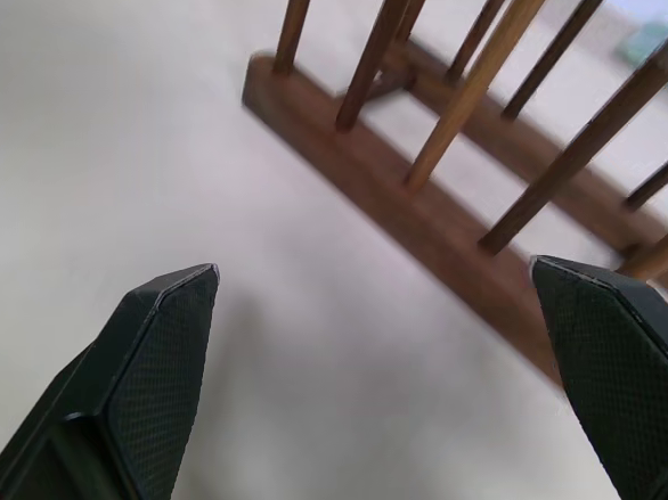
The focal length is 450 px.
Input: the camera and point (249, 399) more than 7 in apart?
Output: no
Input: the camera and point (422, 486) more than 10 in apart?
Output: no
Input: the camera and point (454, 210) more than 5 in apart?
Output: yes
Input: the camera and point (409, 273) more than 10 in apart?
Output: no
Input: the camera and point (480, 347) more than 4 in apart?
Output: yes
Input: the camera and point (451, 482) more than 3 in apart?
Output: yes
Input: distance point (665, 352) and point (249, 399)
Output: around 3.6 in
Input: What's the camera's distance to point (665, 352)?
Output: around 2.5 in
